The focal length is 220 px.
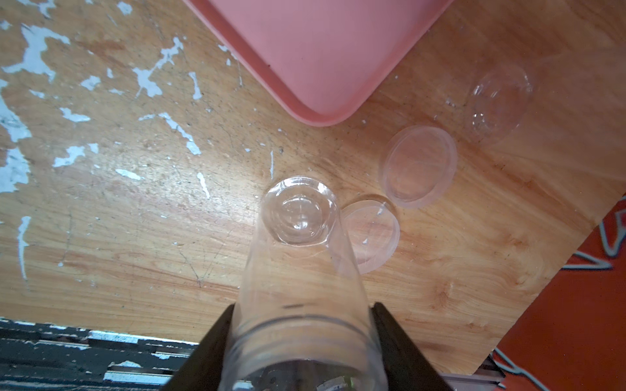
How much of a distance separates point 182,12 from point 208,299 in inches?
7.84

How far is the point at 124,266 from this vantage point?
0.556 ft

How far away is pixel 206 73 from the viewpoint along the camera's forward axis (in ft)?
0.449

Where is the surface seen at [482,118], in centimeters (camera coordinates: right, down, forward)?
(15.0, -5.7, 18.6)

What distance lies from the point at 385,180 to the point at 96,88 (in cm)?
20.5

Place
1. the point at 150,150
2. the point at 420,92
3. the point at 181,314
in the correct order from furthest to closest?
the point at 181,314, the point at 420,92, the point at 150,150

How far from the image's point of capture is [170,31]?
12.7cm

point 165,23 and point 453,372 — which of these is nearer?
point 165,23

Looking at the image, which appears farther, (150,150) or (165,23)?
(150,150)

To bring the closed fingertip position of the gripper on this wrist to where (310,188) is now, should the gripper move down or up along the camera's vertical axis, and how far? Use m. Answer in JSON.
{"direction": "up", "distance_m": 0.053}

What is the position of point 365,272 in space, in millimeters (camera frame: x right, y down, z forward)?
(59, 77, 220)

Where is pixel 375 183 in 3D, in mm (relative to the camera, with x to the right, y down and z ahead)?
(59, -6, 187)

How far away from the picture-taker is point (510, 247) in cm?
25.1

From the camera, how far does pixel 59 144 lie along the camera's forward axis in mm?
135

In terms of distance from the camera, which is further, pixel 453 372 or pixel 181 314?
pixel 453 372

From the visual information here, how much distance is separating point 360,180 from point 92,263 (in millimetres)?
214

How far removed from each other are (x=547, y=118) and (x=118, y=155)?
0.349 meters

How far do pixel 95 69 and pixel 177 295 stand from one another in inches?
6.35

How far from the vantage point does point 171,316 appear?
19.4 cm

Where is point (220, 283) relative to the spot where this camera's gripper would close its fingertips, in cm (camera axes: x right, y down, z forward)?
(-7.6, 2.6, 9.7)

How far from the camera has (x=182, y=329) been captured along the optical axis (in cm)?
20.0

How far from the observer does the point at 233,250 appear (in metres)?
0.183

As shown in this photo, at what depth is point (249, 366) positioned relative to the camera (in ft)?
0.210

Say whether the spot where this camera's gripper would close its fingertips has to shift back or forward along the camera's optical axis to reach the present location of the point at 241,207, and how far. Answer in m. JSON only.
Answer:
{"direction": "forward", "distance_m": 0.076}

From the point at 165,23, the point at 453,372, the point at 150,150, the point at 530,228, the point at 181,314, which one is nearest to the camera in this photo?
the point at 165,23

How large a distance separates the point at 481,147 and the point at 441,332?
0.225 m

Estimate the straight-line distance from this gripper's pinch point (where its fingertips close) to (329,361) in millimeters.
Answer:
31
